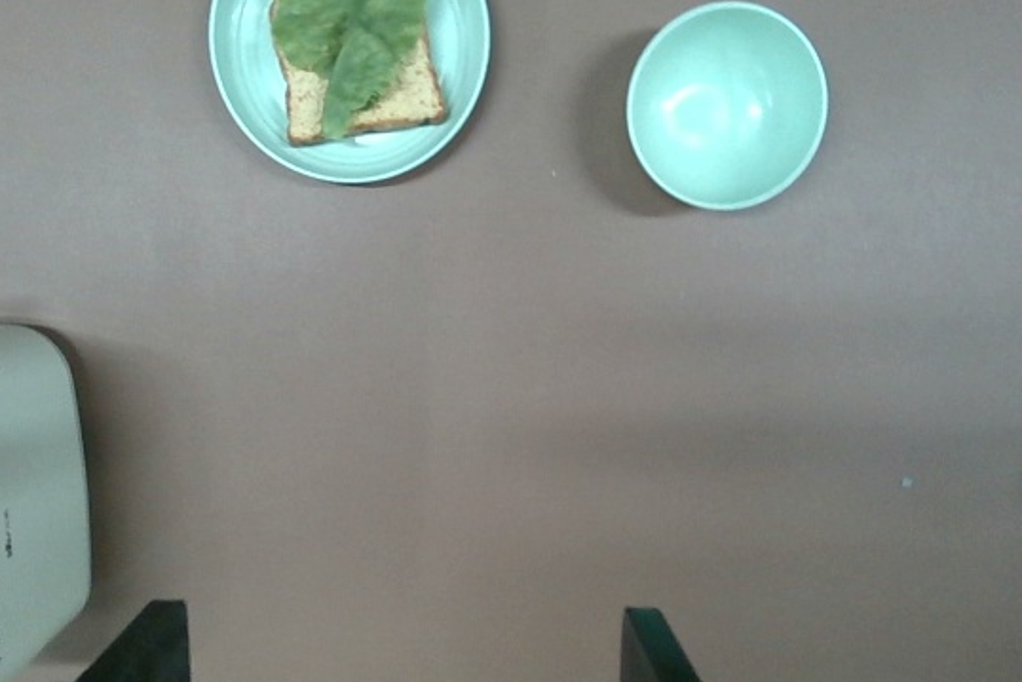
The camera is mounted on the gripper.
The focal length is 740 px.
[request] Is the pale green bowl near (726, 90) wider than a width of 3 in?
[reply] yes
[request] left or right: which way should the pale green bowl near (726, 90) move to be centred horizontally in the shot?
[reply] left
